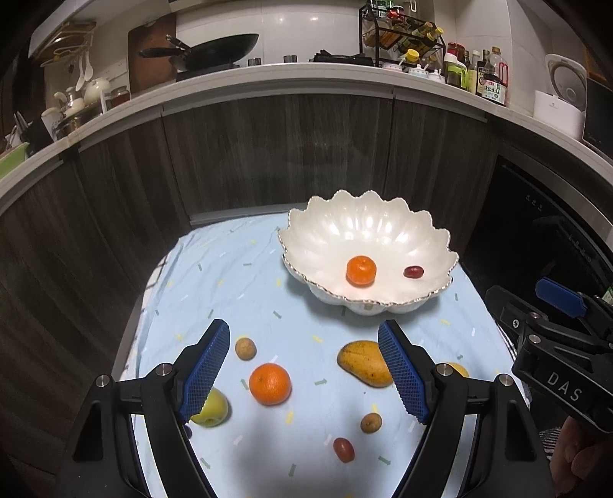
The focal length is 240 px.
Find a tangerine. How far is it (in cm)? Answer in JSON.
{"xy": [361, 270], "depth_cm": 33.4}
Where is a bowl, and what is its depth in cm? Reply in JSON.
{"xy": [367, 226], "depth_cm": 45.0}
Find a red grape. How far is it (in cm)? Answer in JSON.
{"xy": [413, 271], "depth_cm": 35.2}
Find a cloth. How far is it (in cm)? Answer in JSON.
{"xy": [238, 276], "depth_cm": 38.1}
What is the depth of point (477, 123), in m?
0.485
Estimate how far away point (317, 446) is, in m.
0.189
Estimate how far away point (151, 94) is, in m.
0.370
